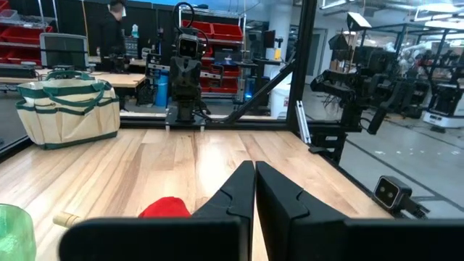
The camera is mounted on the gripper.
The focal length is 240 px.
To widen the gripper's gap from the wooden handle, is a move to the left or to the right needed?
Right.

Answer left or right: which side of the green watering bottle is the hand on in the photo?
Right.

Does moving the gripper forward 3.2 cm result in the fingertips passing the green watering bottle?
No.

